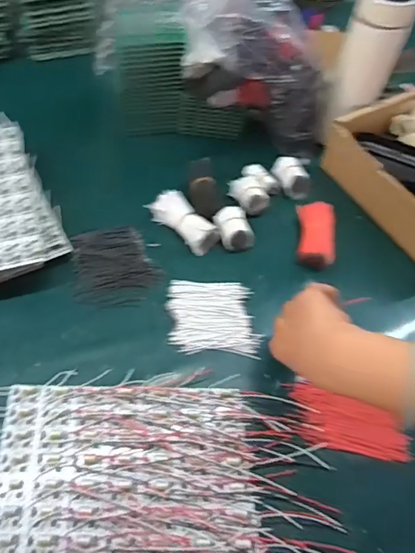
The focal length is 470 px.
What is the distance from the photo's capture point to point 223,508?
0.457 metres

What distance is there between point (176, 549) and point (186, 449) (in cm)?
8.4

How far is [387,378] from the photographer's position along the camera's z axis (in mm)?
392

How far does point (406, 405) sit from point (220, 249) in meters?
0.311

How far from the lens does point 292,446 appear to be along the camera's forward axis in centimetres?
49.8

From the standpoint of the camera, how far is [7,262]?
1.671 feet

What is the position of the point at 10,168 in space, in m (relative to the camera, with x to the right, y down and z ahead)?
(-0.264, -0.145, 0.578)

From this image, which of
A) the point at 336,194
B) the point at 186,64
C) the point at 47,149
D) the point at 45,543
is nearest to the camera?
the point at 45,543

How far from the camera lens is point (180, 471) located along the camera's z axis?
47.1cm

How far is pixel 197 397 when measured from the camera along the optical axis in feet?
1.680

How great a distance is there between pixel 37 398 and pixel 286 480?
0.260 m

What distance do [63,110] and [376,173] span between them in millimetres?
605

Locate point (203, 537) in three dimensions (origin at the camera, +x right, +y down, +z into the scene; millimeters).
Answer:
(-9, 230, 442)

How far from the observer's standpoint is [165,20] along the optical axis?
0.635 m

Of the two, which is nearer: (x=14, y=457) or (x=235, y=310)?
(x=14, y=457)

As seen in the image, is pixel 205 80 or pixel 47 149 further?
pixel 47 149

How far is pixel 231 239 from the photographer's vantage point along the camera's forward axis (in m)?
0.613

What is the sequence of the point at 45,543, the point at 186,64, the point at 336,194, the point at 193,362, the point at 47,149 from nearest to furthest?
the point at 45,543 → the point at 193,362 → the point at 186,64 → the point at 336,194 → the point at 47,149

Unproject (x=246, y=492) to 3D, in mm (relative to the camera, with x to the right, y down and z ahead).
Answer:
(30, 200, 470)

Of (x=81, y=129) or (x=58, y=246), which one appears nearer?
(x=58, y=246)

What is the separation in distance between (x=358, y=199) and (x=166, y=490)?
455mm

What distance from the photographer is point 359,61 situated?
0.632 metres

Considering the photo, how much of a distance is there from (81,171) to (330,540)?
760 mm
